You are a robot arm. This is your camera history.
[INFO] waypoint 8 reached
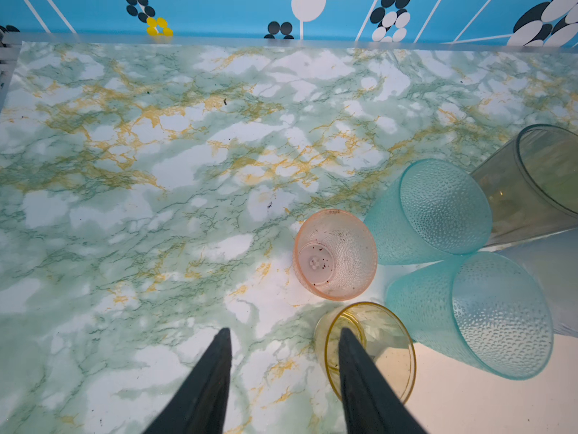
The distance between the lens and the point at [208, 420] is 7.8 centimeters.
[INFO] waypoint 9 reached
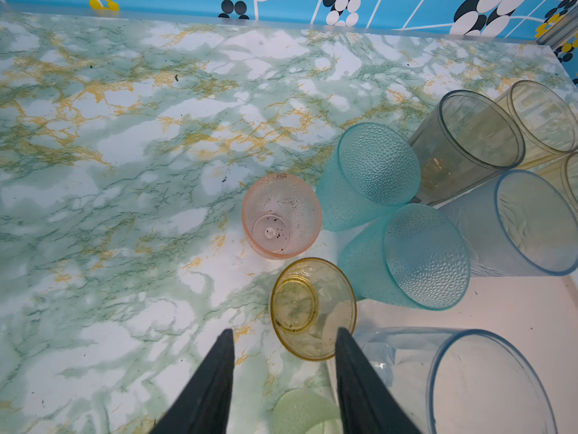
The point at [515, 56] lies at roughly 52.2 centimeters from the camera.
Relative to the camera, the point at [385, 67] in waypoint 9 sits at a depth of 42.0 centimeters.
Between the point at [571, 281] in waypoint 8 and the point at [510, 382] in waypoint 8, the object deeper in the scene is the point at [510, 382] in waypoint 8.
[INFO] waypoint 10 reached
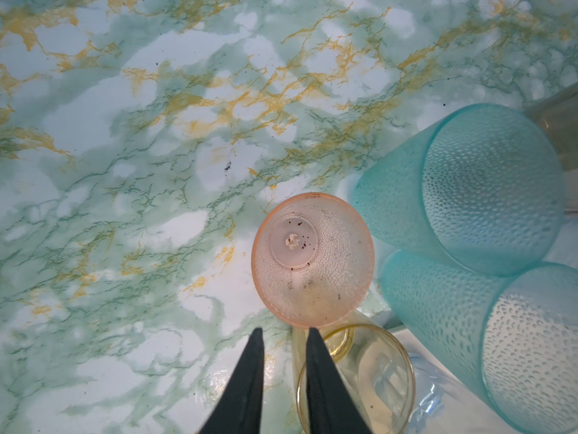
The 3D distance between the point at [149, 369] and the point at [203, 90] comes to 22.6 centimeters.
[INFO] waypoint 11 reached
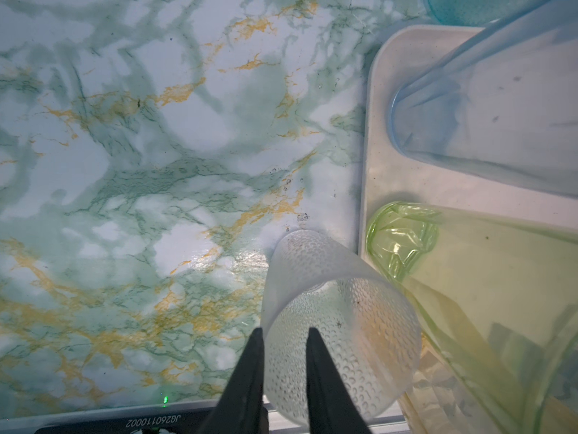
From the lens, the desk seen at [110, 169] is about 17.2 centimeters away.
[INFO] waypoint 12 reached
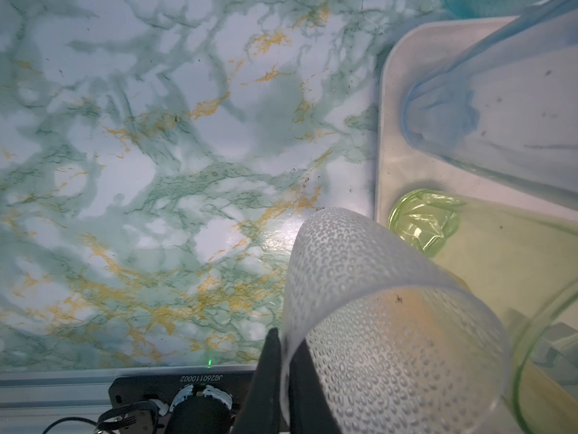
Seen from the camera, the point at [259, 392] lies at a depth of 6.6 centimeters.
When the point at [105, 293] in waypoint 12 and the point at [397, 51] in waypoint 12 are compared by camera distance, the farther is the point at [105, 293] in waypoint 12.
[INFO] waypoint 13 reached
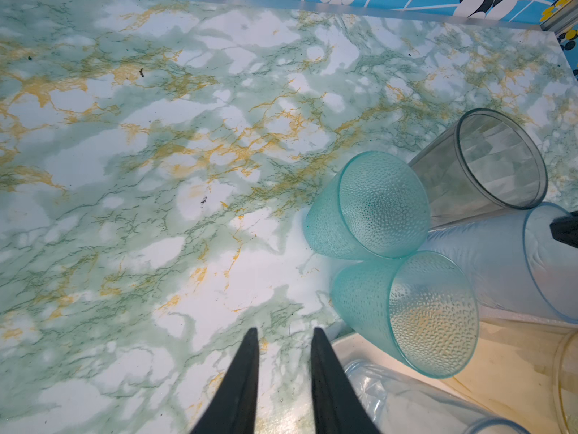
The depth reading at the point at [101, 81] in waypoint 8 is 31.4 centimeters.
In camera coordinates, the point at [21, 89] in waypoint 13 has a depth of 22.9 centimeters.
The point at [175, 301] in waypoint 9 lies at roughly 25.1 centimeters from the camera.
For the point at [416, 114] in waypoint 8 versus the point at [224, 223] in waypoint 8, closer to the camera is the point at [224, 223] in waypoint 8.
